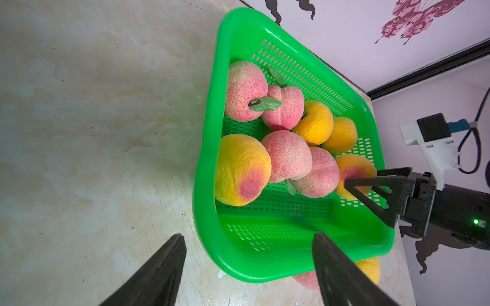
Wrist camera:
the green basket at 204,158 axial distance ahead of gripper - 0.049 m
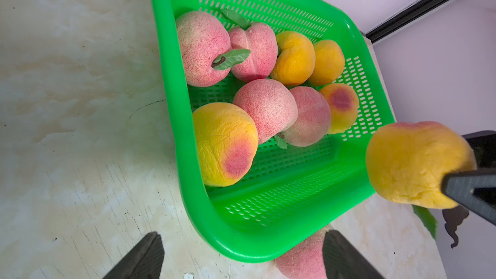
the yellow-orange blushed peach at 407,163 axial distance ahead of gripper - 0.078 m
